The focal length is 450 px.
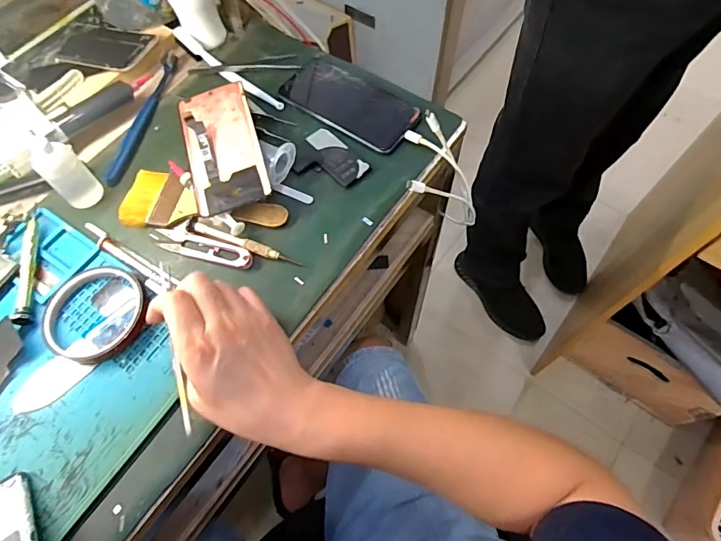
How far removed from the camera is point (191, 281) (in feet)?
1.119

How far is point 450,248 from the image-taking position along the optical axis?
4.092ft

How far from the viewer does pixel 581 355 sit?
102.1cm

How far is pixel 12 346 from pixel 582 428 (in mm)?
1087

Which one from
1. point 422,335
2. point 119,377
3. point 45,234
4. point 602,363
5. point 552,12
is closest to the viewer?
point 119,377

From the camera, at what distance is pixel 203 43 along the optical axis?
532 millimetres

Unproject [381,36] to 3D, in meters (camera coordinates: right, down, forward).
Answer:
(0.057, -0.632, 1.222)

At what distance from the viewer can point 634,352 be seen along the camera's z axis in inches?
37.27

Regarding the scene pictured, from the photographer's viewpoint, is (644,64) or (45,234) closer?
(45,234)

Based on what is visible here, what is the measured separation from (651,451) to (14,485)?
115.9cm

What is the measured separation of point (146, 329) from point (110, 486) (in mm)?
121

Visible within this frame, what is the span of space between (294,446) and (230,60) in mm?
450

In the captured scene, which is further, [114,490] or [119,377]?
[119,377]

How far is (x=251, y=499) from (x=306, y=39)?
2.993 feet

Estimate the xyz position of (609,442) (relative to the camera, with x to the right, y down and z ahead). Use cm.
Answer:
(56.8, 39.1, 103.6)

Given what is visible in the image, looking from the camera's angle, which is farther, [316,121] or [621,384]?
[621,384]

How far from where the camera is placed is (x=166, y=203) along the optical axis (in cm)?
44.3

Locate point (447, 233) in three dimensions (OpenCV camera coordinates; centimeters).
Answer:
(24.3, -10.3, 126.8)

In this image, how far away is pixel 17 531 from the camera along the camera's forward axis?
0.312 meters

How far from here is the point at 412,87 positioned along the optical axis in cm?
125.5

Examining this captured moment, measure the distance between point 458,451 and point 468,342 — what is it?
88.5cm

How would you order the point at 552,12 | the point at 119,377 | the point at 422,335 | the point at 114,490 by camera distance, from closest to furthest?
the point at 114,490
the point at 119,377
the point at 552,12
the point at 422,335

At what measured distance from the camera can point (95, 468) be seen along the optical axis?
0.342 meters
